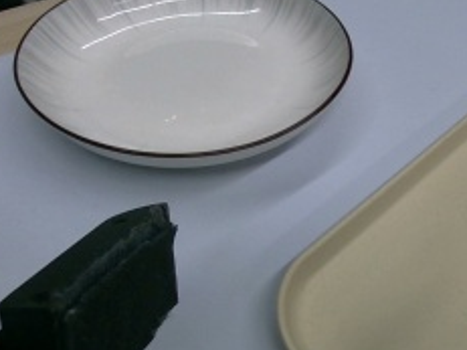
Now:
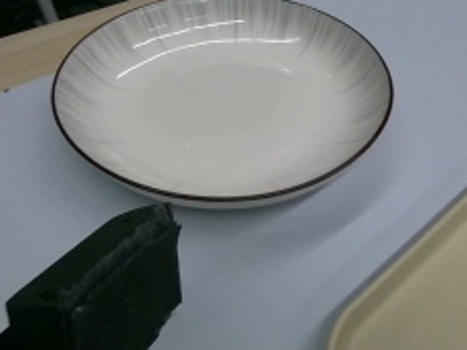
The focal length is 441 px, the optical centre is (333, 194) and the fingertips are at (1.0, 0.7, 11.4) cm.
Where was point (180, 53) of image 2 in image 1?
[148, 27]
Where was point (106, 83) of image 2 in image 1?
[71, 55]
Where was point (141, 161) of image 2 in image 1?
[107, 126]
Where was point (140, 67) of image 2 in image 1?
[106, 40]
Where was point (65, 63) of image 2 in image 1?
[29, 34]
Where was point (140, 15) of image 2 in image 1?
out of view
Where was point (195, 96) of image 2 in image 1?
[161, 67]
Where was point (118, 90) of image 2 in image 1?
[83, 61]
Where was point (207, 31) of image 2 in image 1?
[174, 5]
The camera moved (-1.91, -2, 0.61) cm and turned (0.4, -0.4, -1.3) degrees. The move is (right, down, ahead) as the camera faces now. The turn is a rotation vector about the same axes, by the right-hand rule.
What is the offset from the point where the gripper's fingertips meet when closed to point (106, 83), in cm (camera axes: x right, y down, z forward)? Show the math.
In image 1: (71, 55)
Lens distortion: small
Without the rotation = (71, 55) rotated by (-0.4, 0.4, 1.3) degrees = (79, 53)
Parallax in y = 53 - 83 = -30 px
Pixels from centre = 53 - 194 = -141 px
Depth = (focal length * move down - pixels from centre * move ahead) / parallax = (441 * (-2) - (-141) * 0.61) / (-30) = (-882 - (-86.01)) / (-30) = -795.99 / (-30) = 26.5 cm
Right of the camera: about -13.8 cm
Down from the camera: about -6.7 cm
Offset = (right, down, depth) - fingertips = (-13.8, -6.7, 26.5) - (1.0, 0.7, 11.4) = (-14.8, -7.4, 15.1) cm
Between the fingers? no
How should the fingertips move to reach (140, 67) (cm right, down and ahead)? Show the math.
In image 1: (106, 40)
Lens distortion: small
Without the rotation = (106, 40) rotated by (-0.4, 0.4, 1.3) degrees = (114, 39)
Parallax in y = 39 - 67 = -28 px
Pixels from centre = 39 - 194 = -155 px
Depth = (focal length * move down - pixels from centre * move ahead) / parallax = (441 * (-2) - (-155) * 0.61) / (-28) = (-882 - (-94.55)) / (-28) = -787.45 / (-28) = 28.1 cm
Right of the camera = (x - centre x) * depth / focal length = (140 - 333) * 28.1 / 441 = -12.3 cm
Down from the camera = (y - centre y) * depth / focal length = (67 - 194) * 28.1 / 441 = -8.1 cm
Offset = (right, down, depth) - fingertips = (-12.3, -8.1, 28.1) - (1.0, 0.7, 11.4) = (-13.3, -8.8, 16.7) cm
Between the fingers? no
